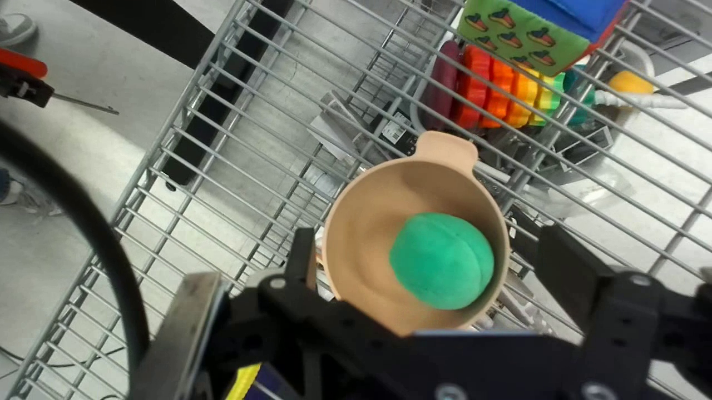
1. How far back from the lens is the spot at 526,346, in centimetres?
Maybe 9.2 centimetres.
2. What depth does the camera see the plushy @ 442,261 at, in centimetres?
I'd say 25.5 centimetres.
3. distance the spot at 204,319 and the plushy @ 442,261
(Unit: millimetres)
My estimate is 184 millimetres.
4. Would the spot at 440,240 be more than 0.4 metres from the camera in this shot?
nope
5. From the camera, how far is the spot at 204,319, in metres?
Approximately 0.094 metres.
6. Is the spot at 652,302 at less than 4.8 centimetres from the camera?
nope
